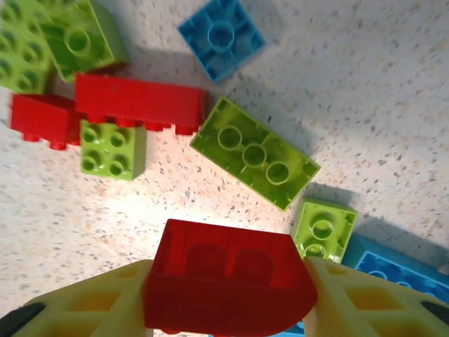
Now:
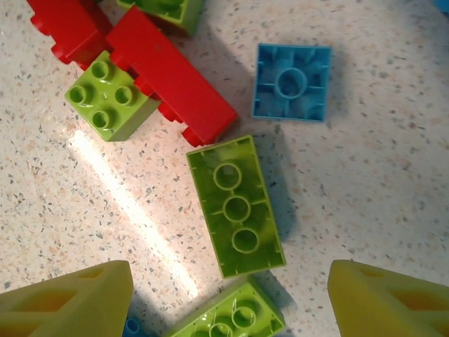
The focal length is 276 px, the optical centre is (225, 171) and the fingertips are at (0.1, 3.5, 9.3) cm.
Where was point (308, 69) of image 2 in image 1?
[227, 14]
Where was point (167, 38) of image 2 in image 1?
[114, 77]
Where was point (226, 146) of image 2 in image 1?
[212, 117]
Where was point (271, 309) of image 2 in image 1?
[339, 209]
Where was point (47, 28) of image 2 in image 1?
[36, 136]
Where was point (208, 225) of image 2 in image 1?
[243, 182]
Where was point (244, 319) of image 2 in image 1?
[325, 231]
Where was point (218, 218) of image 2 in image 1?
[248, 172]
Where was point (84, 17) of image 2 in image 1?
[52, 108]
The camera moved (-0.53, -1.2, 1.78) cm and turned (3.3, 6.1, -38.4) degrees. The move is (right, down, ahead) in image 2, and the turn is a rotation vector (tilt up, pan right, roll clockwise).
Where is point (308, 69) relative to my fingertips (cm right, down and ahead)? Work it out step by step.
Match in image 1: (227, 14)
Lens distortion: small
Corrected for the turn = (227, 14) rotated by (-3.3, -6.1, 38.4) degrees = (288, 59)
Shift in x = 288 - 308 = -20 px
Pixels from centre = 288 - 225 = 63 px
Depth = (focal length × move right - pixels from centre × move ahead) / shift = (276 × (-0.53) - 63 × 1.78) / (-20) = (-146.28 - 112.14) / (-20) = -258.42 / (-20) = 12.9 cm
Right of the camera = (x - centre x) × depth / focal length = (308 - 225) × 12.9 / 276 = 3.9 cm
Down from the camera = (y - centre y) × depth / focal length = (69 - 171) × 12.9 / 276 = -4.8 cm
Offset = (right, down, depth) - fingertips = (3.9, -4.8, 12.9) - (0.1, 3.5, 9.3) = (3.8, -8.3, 3.6) cm
Would the fingertips close on that exact spot? no
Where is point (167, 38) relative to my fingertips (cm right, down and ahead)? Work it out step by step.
Match in image 1: (114, 77)
Lens distortion: small
Corrected for the turn = (114, 77) rotated by (-3.3, -6.1, 38.4) degrees = (164, 32)
Shift in y = 32 - 38 = -6 px, too small to triangulate
Estimated depth ≈ 11.4 cm
Right of the camera = (x - centre x) × depth / focal length = (167 - 225) × 11.4 / 276 = -2.4 cm
Down from the camera = (y - centre y) × depth / focal length = (38 - 171) × 11.4 / 276 = -5.5 cm
Offset = (right, down, depth) - fingertips = (-2.4, -5.5, 11.4) - (0.1, 3.5, 9.3) = (-2.5, -9.0, 2.1) cm
Would the fingertips close on that exact spot? no
